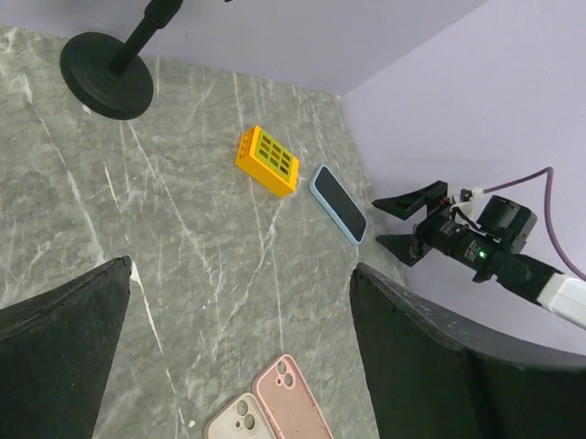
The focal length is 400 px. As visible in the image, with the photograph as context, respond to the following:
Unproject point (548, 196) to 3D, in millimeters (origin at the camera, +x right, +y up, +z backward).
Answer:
(441, 40, -725)

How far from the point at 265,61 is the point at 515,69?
17.52 inches

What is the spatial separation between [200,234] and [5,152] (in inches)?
8.72

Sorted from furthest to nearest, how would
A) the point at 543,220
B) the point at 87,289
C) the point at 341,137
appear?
the point at 341,137 → the point at 543,220 → the point at 87,289

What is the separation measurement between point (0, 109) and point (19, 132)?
0.087 feet

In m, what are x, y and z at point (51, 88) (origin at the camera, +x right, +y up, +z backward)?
(-0.255, 0.139, -0.393)

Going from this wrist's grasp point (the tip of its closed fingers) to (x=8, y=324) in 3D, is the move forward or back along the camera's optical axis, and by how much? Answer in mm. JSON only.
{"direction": "back", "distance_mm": 69}

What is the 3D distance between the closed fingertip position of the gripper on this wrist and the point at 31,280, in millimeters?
272

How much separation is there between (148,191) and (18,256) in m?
0.157

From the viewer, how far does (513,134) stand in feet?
2.467

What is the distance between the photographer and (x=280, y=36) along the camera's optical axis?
606mm

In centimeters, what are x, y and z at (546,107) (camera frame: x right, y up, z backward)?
(43.3, 19.3, -71.9)

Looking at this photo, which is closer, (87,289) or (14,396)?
(14,396)

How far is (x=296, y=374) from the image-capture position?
519 mm

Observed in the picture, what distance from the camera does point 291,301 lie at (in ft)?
1.846

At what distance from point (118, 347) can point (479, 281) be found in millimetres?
537

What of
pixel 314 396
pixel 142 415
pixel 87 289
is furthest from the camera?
pixel 314 396

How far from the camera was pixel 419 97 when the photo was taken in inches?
33.01

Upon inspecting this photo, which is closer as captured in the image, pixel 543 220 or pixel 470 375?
pixel 470 375

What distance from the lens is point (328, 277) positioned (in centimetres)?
64.7

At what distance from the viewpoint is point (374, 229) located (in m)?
0.822

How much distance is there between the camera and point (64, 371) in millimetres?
94

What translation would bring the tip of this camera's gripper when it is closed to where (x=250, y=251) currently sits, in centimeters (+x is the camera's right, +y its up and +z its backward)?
(-3.8, -2.5, -38.8)

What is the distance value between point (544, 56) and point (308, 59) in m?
0.400

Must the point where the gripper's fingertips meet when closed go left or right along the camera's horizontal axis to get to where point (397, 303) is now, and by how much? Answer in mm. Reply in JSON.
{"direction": "right", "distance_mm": 47}

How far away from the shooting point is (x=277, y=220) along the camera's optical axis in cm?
60.2
